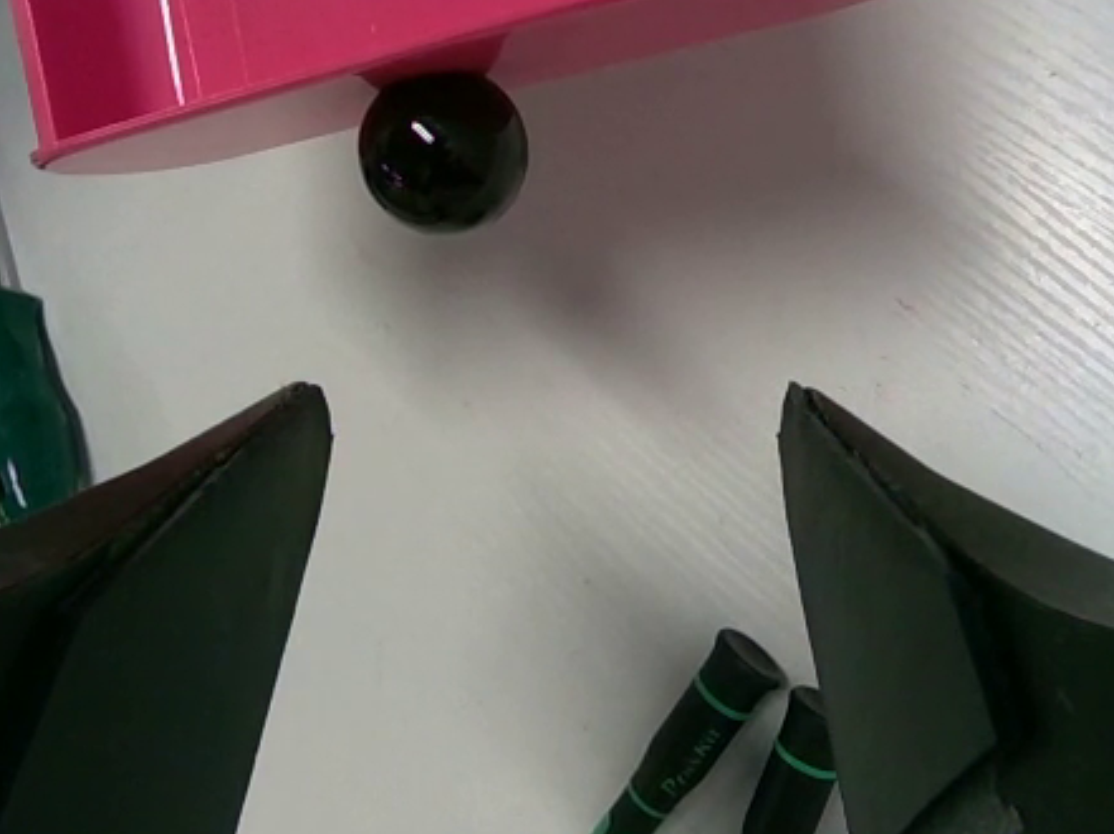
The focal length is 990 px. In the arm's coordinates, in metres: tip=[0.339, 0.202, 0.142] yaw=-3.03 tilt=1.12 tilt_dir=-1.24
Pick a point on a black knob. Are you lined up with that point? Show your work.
Black knob: at (438, 135)
Going straight down, the gripper lands at: (764, 446)
Gap right in the image ≈ -0.022 m
Gap up in the image ≈ 0.047 m
Image right, in the arm's axes = (cos(yaw), sin(yaw)) = (cos(-3.03), sin(-3.03)) = (-0.994, -0.111)
Image up, in the arm's axes = (-sin(yaw), cos(yaw)) = (0.111, -0.994)
Move = gap right × image right + gap up × image up = -0.022 × (-0.994, -0.111) + 0.047 × (0.111, -0.994) = (0.027, -0.044) m
Goal = tip + move = (0.339, 0.202) + (0.027, -0.044) = (0.366, 0.158) m
Length of the move = √(0.027² + (-0.044)²) = 0.052 m
Lined up (within 0.02 m)? 0.052 ≥ 0.02, so no
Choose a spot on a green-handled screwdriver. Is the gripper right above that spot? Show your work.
Green-handled screwdriver: at (29, 435)
Going straight down, the gripper lands at: (764, 446)
Gap right in the image ≈ -0.262 m
Gap up in the image ≈ 0.004 m
Image right, in the arm's axes = (cos(yaw), sin(yaw)) = (cos(-3.03), sin(-3.03)) = (-0.994, -0.111)
Image up, in the arm's axes = (-sin(yaw), cos(yaw)) = (0.111, -0.994)
Move = gap right × image right + gap up × image up = -0.262 × (-0.994, -0.111) + 0.004 × (0.111, -0.994) = (0.261, 0.025) m
Goal = tip + move = (0.339, 0.202) + (0.261, 0.025) = (0.600, 0.227) m
Length of the move = √(0.261² + 0.025²) = 0.262 m
Lined up (within 0.02 m)? 0.262 ≥ 0.02, so no
